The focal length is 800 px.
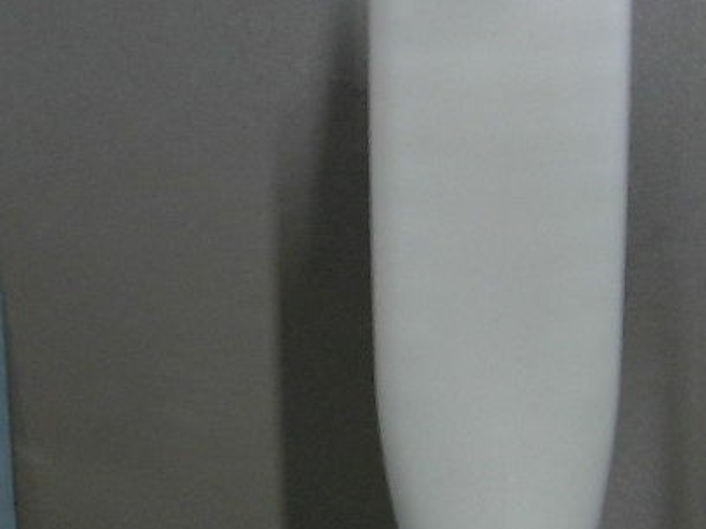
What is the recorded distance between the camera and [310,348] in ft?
0.73

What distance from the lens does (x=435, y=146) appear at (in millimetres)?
116

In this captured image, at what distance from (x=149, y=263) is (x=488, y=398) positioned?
0.446 ft

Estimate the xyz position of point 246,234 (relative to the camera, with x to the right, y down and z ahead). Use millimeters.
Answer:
(-29, -8, 224)

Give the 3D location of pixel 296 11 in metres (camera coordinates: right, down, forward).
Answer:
(-0.015, -0.070, 0.221)

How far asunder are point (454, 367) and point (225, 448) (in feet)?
0.41

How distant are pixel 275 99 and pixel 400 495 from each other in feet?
0.43

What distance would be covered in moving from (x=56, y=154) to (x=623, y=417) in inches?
6.81

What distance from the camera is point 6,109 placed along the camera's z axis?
0.753 feet

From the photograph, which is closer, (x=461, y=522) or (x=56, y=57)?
(x=461, y=522)

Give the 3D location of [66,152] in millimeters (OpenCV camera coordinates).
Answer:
(-79, -31, 228)

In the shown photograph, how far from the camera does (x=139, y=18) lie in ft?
0.74

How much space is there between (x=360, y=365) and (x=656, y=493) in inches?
3.51

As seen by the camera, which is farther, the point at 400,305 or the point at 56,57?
the point at 56,57

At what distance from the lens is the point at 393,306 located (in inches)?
4.72

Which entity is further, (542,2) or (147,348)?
(147,348)

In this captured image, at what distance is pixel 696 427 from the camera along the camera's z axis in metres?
0.21

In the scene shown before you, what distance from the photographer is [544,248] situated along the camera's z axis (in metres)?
0.11

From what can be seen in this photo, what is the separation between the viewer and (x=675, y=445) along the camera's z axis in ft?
0.70

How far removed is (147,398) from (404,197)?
0.14 metres

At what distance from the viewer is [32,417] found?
23.1cm
